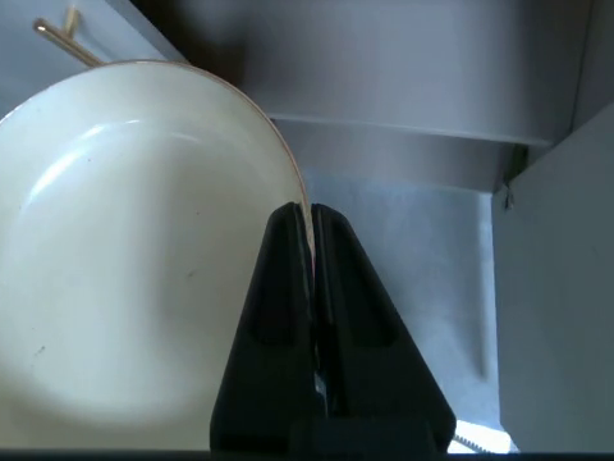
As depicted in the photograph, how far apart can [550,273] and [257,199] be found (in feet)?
1.38

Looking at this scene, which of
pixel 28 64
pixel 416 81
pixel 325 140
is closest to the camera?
pixel 28 64

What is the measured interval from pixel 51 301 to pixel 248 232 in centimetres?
8.3

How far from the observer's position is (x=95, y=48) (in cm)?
34.6

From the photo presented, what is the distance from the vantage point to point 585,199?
0.38 meters

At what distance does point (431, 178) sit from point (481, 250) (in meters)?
0.20

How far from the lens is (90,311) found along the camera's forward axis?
154 millimetres

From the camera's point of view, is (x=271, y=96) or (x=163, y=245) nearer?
(x=163, y=245)

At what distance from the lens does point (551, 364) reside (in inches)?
17.35

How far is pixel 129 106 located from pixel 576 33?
52.2 cm

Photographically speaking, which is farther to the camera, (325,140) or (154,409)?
(325,140)

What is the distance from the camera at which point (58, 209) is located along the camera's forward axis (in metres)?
0.16

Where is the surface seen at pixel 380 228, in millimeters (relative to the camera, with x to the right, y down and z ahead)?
(159, -4, 911)

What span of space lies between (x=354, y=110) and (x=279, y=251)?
469mm

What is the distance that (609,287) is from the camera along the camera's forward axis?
32.8cm

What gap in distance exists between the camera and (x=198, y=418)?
0.14 m

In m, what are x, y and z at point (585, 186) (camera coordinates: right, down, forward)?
(0.243, -0.039, 0.378)

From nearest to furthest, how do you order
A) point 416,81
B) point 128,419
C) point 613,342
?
point 128,419, point 613,342, point 416,81

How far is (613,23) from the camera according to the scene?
15.25 inches

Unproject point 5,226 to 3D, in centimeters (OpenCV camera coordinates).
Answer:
(-11.7, -0.2, 15.3)

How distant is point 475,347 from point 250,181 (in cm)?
82.7

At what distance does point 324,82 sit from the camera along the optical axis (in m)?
0.55

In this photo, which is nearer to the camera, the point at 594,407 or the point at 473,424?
the point at 594,407
